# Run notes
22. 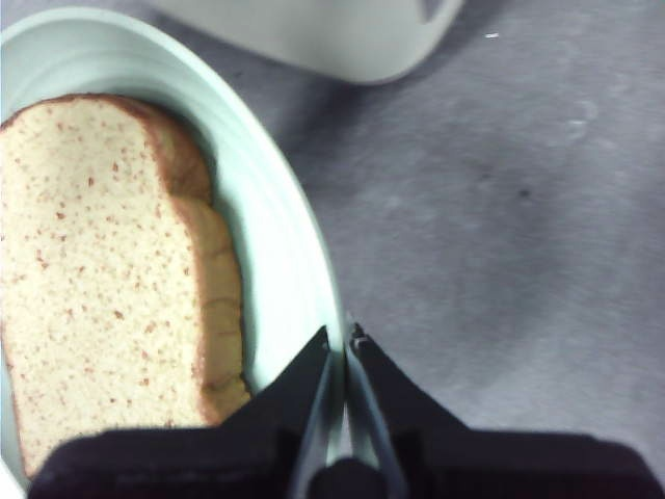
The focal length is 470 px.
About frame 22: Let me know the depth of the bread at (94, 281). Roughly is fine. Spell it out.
one hundred sixty-eight millimetres
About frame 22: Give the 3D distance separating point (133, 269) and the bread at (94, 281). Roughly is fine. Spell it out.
nineteen millimetres
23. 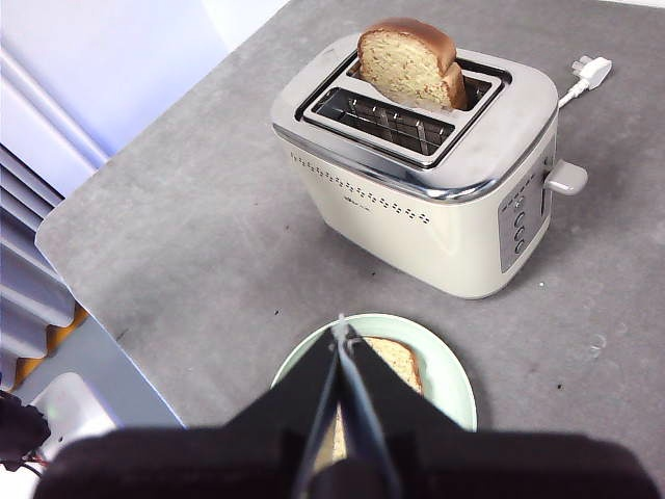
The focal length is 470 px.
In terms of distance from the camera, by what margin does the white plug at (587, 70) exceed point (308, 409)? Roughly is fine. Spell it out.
four hundred ninety-seven millimetres
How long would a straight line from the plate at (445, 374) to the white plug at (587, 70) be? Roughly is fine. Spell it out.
four hundred twenty millimetres
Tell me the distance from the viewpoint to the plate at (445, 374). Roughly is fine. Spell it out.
four hundred forty-three millimetres
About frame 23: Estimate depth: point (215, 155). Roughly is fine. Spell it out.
seven hundred fifty-seven millimetres
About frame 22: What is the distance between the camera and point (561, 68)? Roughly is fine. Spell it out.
two hundred seventy-nine millimetres
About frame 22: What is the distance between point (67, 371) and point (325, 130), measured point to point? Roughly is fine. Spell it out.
two hundred twelve millimetres
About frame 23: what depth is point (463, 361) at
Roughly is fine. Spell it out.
four hundred fifty-four millimetres
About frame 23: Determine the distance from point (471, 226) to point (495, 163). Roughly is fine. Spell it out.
fifty-two millimetres
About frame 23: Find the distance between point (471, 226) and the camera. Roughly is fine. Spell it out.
three hundred seventy millimetres
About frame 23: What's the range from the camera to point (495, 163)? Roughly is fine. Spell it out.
three hundred forty-six millimetres
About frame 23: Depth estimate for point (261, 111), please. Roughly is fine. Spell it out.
seven hundred eighty-eight millimetres
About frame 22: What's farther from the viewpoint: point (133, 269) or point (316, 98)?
point (316, 98)
